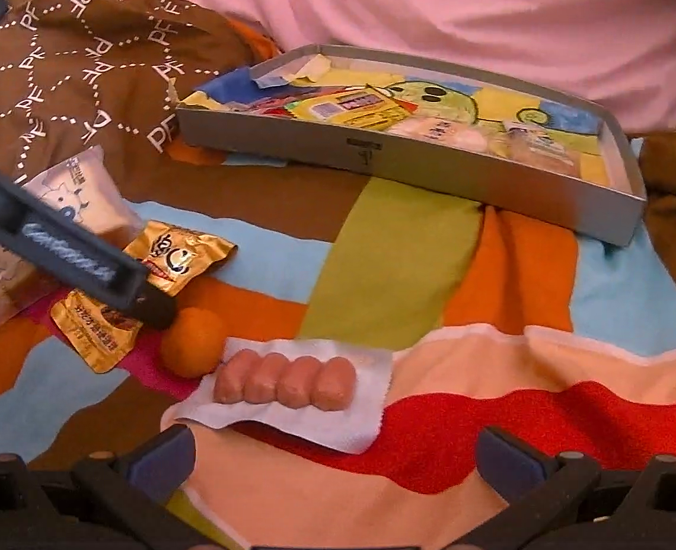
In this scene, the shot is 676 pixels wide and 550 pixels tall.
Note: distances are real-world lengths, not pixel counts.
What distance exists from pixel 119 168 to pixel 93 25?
19.1cm

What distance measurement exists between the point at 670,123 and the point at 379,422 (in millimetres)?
465

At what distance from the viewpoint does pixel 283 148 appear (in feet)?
1.015

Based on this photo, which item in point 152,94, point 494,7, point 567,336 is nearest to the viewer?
point 567,336

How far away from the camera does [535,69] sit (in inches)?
16.47

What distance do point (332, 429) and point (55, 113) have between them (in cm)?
35.5

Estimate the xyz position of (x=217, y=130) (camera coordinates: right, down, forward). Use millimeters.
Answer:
(-93, -114, 324)

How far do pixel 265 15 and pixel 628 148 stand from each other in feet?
1.417

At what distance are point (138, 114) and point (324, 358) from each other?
28.4 cm

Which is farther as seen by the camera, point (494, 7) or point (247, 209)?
point (494, 7)

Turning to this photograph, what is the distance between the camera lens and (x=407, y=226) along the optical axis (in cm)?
25.8

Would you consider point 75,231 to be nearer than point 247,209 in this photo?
Yes

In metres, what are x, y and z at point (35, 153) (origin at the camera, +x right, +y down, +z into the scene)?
(-0.235, -0.102, 0.277)

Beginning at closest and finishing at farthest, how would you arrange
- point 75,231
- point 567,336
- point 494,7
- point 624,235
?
point 75,231 → point 567,336 → point 624,235 → point 494,7

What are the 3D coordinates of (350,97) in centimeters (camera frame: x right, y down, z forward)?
(1.0, -14.3, 33.5)

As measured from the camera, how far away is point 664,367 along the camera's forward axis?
166 mm

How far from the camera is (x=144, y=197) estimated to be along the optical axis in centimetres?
30.9

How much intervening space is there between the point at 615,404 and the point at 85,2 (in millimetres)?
535

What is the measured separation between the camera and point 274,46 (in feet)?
1.551

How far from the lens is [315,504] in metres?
0.144

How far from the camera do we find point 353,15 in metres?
0.466

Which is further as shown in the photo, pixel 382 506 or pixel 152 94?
pixel 152 94

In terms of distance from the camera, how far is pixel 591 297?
210 mm
